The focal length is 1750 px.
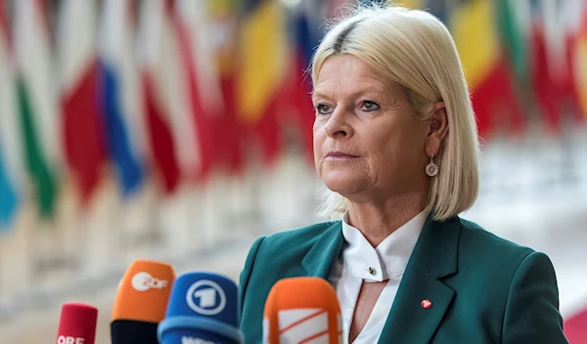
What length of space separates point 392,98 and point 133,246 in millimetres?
12472

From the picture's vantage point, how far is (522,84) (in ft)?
65.2

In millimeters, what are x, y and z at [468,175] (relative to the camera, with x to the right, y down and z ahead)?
(444, 9, 4434)

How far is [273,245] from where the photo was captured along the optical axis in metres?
4.73

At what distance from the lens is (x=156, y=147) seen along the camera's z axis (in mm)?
13945

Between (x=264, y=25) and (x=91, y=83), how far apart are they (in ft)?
11.1

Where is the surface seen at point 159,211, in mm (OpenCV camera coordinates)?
(-1366, 405, 17859)

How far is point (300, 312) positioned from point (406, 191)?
1625 millimetres

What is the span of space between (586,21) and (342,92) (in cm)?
1795

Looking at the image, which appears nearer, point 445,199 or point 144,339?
point 144,339

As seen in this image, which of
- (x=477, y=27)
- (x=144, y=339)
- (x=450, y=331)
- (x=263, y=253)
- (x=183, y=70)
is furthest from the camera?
(x=477, y=27)

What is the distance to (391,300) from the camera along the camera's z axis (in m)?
4.18

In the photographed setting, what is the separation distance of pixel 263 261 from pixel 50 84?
331 inches

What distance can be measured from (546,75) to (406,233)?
16468mm

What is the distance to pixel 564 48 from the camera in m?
21.3

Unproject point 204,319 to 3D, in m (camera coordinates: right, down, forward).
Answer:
(-0.13, 0.22, 2.55)

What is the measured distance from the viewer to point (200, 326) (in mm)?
2518

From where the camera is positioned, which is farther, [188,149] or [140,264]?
[188,149]

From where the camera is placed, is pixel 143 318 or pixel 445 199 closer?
pixel 143 318

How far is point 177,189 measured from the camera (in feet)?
47.5

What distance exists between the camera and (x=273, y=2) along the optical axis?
16.0m

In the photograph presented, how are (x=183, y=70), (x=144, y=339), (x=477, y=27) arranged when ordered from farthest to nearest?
(x=477, y=27) > (x=183, y=70) > (x=144, y=339)

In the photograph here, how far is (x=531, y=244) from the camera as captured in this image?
18.9m
